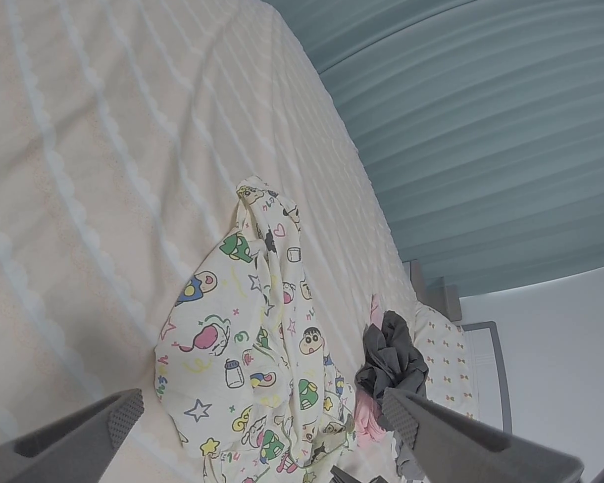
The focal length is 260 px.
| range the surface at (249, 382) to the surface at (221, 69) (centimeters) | 55 |
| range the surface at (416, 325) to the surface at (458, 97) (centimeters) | 117 |
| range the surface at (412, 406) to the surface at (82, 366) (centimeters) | 24 |
